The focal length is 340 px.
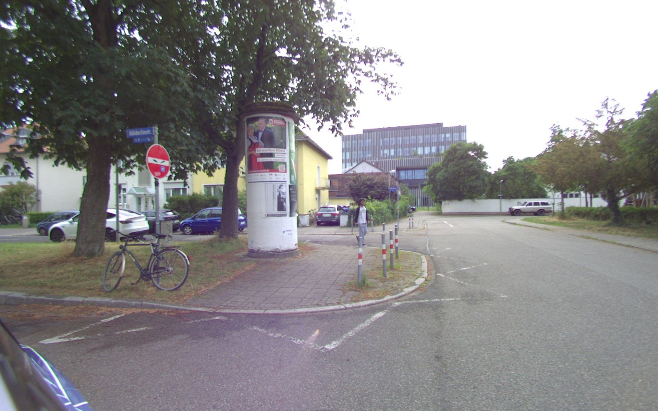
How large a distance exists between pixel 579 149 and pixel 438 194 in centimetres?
3347

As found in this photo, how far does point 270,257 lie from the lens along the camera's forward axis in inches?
349

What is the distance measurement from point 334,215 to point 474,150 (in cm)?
2992

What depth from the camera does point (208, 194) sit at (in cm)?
2861

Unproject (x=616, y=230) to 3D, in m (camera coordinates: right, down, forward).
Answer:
(14.70, 1.28, 17.18)

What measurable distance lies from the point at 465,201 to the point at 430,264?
43.4 metres

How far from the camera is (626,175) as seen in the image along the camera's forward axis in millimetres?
16053

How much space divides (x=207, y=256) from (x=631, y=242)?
15.1 metres

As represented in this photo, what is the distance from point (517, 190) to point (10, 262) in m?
50.6

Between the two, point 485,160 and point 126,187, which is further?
point 485,160

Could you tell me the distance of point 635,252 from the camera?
10293 mm

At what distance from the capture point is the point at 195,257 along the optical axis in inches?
347

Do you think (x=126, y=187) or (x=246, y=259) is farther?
(x=126, y=187)

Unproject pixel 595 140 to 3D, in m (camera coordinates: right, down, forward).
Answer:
(14.82, -3.39, 18.67)

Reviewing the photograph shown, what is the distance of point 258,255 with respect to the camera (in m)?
8.96

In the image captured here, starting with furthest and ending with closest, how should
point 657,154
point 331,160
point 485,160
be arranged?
1. point 485,160
2. point 331,160
3. point 657,154

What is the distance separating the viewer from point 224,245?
36.1 ft

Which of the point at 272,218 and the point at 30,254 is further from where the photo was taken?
the point at 30,254

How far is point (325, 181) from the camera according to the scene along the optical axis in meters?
37.0

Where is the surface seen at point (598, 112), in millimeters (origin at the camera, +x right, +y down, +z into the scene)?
(15195, -4923, 18884)

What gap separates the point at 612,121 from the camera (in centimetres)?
1795

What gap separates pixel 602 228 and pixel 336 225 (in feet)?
52.4

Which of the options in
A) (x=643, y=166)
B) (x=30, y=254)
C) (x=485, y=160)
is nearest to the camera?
(x=30, y=254)
